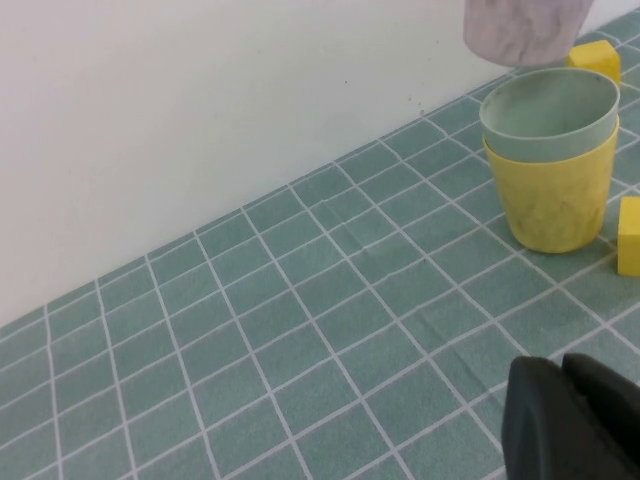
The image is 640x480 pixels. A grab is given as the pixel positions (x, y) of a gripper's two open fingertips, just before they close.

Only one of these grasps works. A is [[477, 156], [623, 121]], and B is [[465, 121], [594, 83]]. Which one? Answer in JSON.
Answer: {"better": "A", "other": "slips"}

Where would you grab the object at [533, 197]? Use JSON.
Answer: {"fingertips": [[477, 149], [628, 129]]}

